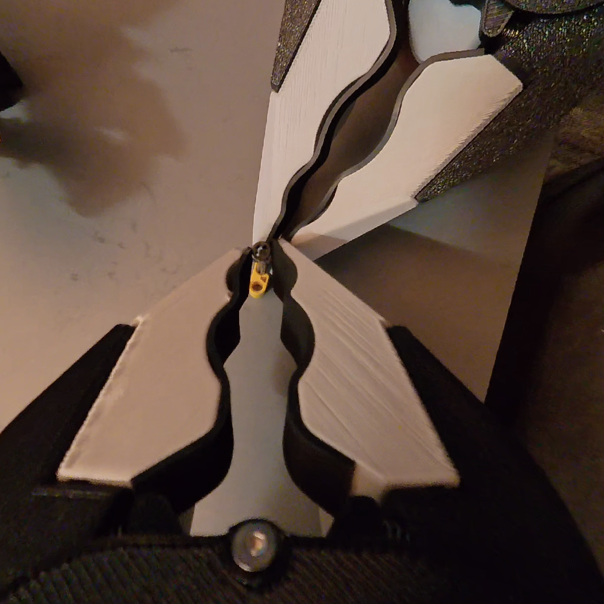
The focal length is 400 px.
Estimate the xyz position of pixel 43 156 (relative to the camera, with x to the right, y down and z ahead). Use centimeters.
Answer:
(-13.0, -7.3, 18.6)

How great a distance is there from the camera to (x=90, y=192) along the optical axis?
0.18m

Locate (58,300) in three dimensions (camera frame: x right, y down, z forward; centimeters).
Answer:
(-11.1, -0.1, 17.1)

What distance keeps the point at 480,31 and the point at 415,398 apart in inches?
4.23

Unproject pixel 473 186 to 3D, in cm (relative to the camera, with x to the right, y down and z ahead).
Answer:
(8.1, -5.7, 20.2)

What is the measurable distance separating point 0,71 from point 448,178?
8.43 inches

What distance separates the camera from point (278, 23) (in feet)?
0.70

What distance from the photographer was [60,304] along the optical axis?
171 mm

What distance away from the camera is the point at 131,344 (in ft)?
0.29

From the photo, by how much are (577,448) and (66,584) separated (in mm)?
170

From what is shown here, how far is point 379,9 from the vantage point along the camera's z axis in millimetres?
118

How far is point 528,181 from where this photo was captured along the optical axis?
20.5cm

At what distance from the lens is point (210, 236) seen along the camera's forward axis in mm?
185

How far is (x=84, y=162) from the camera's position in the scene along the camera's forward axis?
0.19 metres

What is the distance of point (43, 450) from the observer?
0.06m
